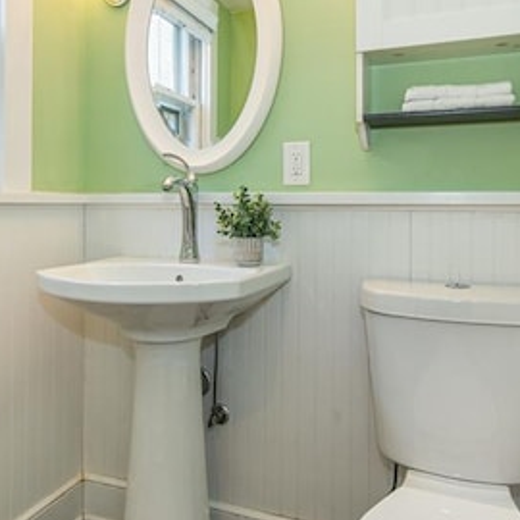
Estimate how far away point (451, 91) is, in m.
1.22
